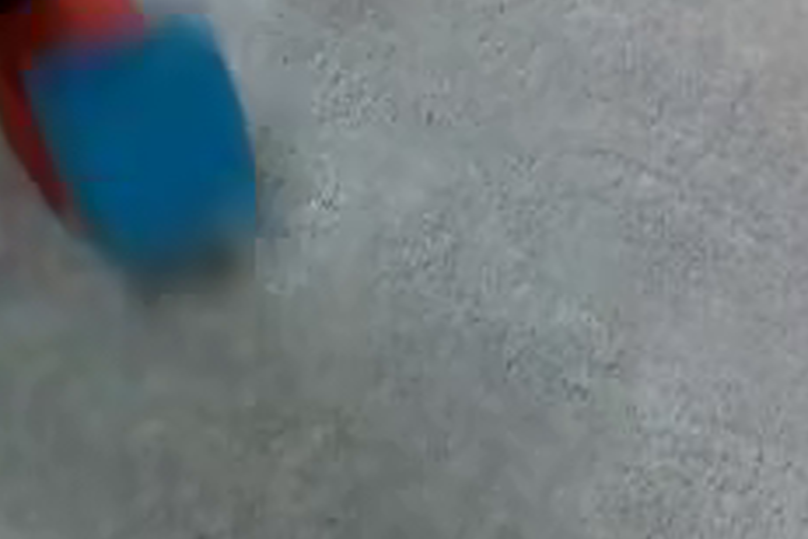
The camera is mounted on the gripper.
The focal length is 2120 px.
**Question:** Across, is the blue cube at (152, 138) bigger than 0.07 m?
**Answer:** No

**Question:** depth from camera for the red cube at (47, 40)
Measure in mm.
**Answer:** About 505 mm

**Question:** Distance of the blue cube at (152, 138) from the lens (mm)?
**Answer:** About 485 mm

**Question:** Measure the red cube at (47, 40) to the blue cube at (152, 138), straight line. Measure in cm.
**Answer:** About 4.1 cm

